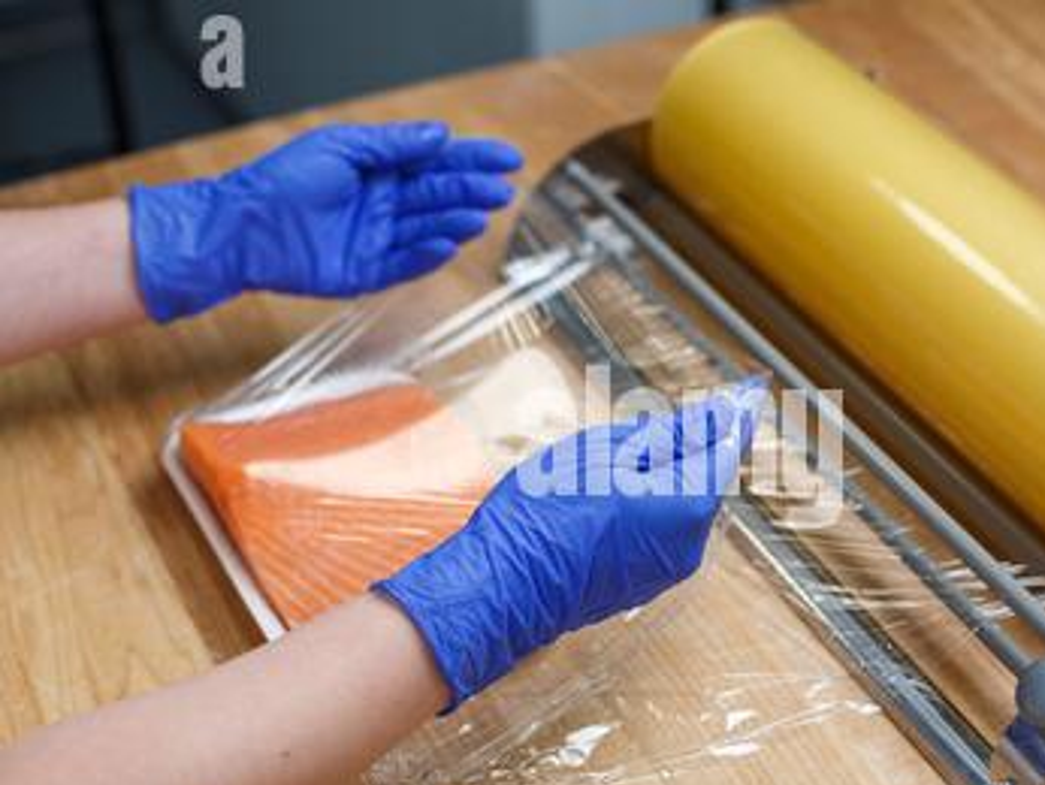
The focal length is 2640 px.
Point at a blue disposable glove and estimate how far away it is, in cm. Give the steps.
Location: (318, 215)
Opposite edges: (137, 261), (520, 164)
Span in the image = sqrt((520 - 137)**2 + (261 - 164)**2) = 395 px
Actual span ~ 22.0 cm
Distance = focal length * actual span / span in the image = 2640 * 22.0 / 395 = 147.0 cm
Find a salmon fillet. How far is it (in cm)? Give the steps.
Location: (339, 490)
Opposite edges: (218, 514), (487, 463)
Span in the image = sqrt((487 - 218)**2 + (514 - 463)**2) = 274 px
Actual span ~ 14.0 cm
Distance = focal length * actual span / span in the image = 2640 * 14.0 / 274 = 134.9 cm
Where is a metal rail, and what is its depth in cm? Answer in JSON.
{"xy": [874, 457], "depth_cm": 134.5}
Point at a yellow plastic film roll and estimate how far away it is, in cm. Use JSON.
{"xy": [983, 315], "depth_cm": 132.2}
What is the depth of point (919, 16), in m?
1.756
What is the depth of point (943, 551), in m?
1.333
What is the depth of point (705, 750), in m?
1.246
